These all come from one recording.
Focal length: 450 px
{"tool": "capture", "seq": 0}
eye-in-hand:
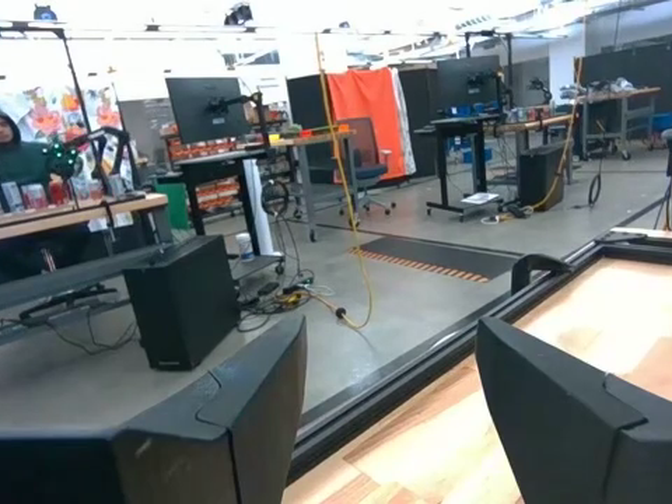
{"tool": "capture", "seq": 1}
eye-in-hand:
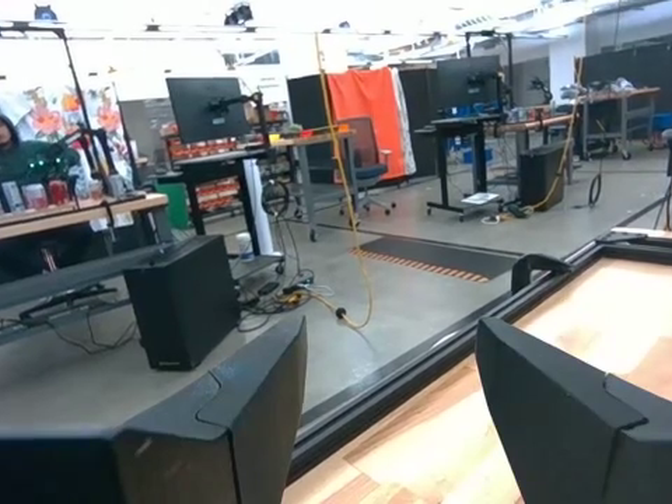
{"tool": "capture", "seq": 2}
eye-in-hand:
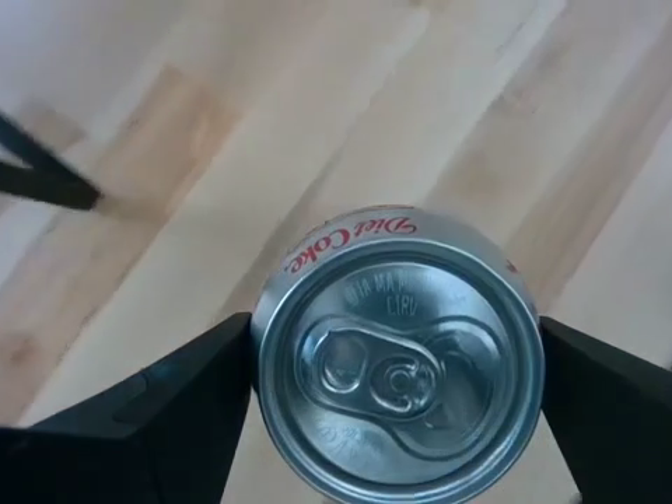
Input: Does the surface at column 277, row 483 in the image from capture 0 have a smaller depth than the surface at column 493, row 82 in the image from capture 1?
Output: Yep
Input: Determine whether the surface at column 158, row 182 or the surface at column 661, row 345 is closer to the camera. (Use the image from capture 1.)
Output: The surface at column 661, row 345
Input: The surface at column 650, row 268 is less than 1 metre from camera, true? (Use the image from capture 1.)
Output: Yep
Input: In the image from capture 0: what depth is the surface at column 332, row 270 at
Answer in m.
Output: 3.41 metres
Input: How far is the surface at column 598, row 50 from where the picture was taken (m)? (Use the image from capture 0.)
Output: 4.79 metres
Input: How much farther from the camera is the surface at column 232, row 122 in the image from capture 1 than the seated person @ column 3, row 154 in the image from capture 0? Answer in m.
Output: 0.66 metres
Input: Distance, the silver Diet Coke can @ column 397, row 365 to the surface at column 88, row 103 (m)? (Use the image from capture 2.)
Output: 0.20 metres
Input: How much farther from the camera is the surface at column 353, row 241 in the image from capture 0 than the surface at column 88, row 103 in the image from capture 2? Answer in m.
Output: 3.85 metres
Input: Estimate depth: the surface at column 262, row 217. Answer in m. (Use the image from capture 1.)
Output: 3.67 metres
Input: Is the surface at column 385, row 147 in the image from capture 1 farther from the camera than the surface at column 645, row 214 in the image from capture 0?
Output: Yep
